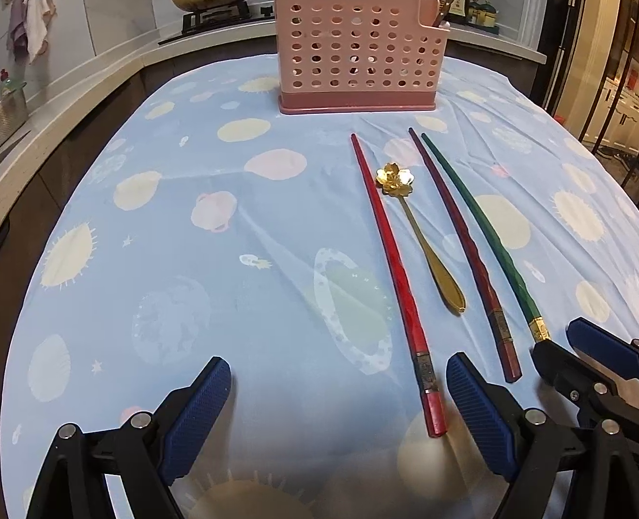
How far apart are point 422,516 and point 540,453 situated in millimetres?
70

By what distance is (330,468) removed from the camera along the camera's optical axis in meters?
0.100

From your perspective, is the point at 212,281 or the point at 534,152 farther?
the point at 534,152

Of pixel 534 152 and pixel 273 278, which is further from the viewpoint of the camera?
pixel 534 152

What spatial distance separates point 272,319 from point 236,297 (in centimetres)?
2.5

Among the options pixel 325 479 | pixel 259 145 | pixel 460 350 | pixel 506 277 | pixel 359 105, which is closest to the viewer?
pixel 325 479

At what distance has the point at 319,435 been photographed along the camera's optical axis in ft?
0.359

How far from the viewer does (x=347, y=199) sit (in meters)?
0.199

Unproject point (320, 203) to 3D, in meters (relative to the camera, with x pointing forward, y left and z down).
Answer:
(0.197, 0.000, -0.038)

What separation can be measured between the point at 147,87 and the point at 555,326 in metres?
0.978

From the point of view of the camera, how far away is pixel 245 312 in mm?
149

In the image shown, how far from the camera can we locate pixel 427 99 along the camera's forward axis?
0.991ft

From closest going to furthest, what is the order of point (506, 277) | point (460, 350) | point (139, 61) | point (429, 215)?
point (460, 350), point (506, 277), point (429, 215), point (139, 61)

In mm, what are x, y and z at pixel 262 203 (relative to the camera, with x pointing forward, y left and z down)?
(199, 39, -38)

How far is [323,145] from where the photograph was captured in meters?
0.246

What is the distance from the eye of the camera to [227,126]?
280 mm

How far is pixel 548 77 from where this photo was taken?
736mm

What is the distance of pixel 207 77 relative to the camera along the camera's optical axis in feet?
1.369

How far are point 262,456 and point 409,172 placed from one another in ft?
0.651

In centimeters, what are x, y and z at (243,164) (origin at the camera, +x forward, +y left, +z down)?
(23.1, 6.2, -7.8)

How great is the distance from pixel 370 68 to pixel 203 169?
0.640 feet

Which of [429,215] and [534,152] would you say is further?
[534,152]

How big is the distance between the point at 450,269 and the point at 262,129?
0.708ft
